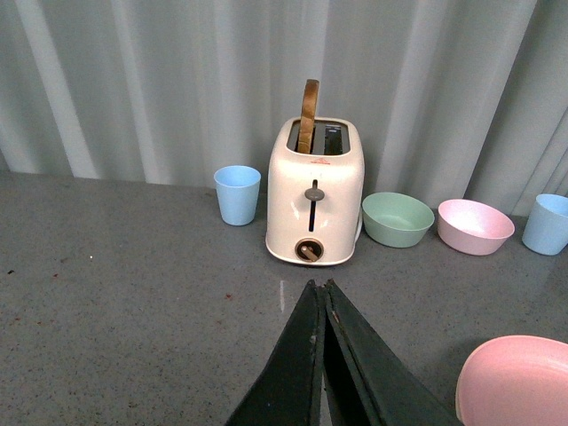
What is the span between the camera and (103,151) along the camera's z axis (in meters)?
0.72

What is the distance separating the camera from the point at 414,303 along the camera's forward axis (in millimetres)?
473

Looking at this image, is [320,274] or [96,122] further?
[96,122]

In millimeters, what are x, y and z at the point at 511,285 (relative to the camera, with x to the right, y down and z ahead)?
(331, 97, 510)

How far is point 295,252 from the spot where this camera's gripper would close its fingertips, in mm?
393

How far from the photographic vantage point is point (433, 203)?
0.68 meters

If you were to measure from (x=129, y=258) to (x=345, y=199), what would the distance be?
1.087 ft

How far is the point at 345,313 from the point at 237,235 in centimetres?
51.8

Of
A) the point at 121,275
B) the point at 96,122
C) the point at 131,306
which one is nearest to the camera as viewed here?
the point at 131,306

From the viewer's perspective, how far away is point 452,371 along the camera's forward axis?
38.6cm

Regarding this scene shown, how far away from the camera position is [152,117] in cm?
64.3

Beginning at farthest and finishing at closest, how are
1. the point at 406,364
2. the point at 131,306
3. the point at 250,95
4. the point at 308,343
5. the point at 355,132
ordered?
the point at 250,95
the point at 355,132
the point at 131,306
the point at 406,364
the point at 308,343

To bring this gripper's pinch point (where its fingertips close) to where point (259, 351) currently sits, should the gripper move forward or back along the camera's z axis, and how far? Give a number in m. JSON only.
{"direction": "forward", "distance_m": 0.297}

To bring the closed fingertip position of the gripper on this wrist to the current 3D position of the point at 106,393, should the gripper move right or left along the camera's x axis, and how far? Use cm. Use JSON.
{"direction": "left", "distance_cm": 18.5}

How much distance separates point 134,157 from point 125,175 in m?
0.05

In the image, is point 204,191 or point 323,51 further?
point 204,191

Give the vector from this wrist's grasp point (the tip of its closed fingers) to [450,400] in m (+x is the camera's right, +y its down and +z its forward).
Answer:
(0.161, 0.164, 0.255)

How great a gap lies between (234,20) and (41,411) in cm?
55.1

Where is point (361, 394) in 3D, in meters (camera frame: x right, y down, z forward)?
(0.014, 0.031, 0.062)

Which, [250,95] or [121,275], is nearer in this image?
[121,275]

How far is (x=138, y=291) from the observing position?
472 mm

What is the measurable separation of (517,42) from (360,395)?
0.63 m

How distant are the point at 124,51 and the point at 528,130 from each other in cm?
67.3

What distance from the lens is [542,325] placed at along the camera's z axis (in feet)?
1.47

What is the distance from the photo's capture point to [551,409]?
1.132 feet

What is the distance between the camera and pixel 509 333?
436 mm

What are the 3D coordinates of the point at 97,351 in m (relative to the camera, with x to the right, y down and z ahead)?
(-0.207, 0.148, 0.391)
